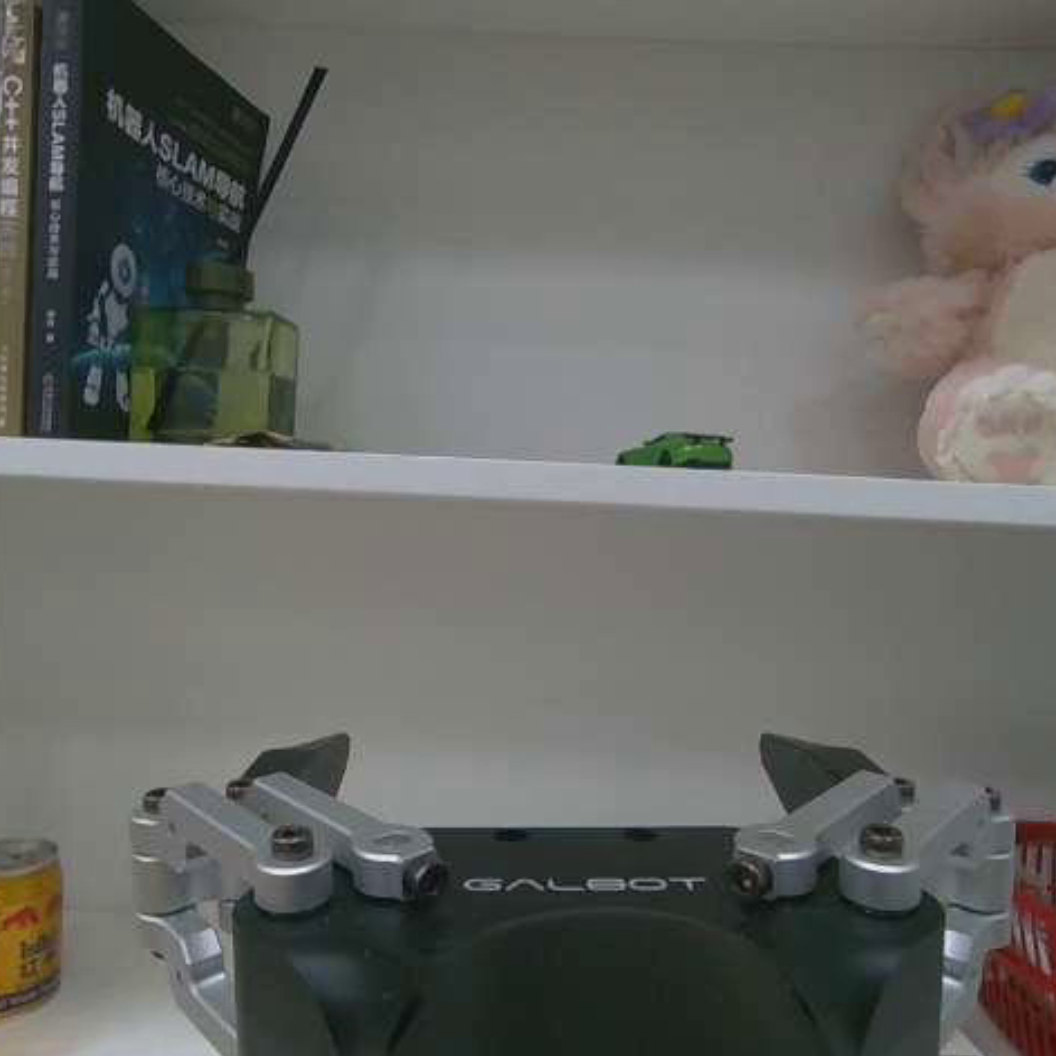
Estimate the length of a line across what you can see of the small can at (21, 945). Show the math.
Actual span ≈ 9.7 cm
Endpoints: (20, 1008), (24, 841)
Span in pixels = √((24 - 20)² + (1008 - 841)²) = 167 px
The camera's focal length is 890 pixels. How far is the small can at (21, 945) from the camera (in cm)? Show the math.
Depth = focal length × actual span / span in pixels = 890 × 9.7 / 167 = 51.7 cm
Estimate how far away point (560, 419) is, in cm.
64.1
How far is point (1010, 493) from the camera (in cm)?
39.7
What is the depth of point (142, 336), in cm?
52.6
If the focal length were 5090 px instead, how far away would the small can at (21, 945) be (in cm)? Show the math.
Depth = focal length × actual span / span in pixels = 5090 × 9.7 / 167 = 295.6 cm
